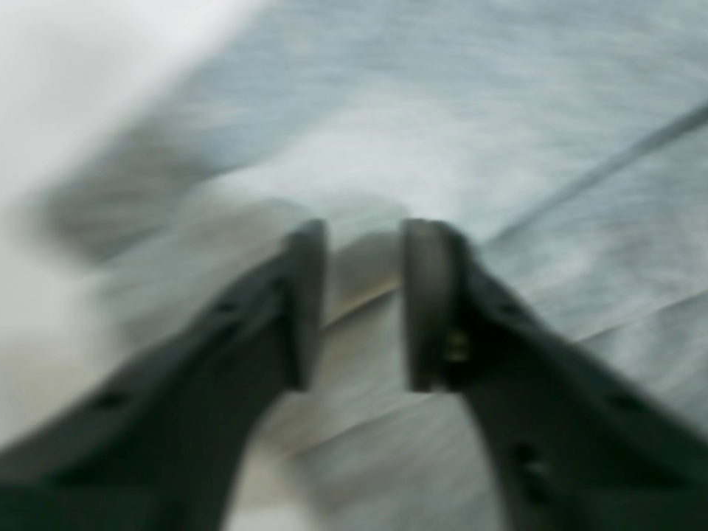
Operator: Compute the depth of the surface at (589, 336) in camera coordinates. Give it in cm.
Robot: 11.3 centimetres
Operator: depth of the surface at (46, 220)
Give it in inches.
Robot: 5.9 inches
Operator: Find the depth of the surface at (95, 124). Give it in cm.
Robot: 13.7 centimetres
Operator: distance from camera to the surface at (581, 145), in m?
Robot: 0.105 metres
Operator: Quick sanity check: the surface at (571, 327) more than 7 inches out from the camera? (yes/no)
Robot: no
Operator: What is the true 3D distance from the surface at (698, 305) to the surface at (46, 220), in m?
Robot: 0.216 metres
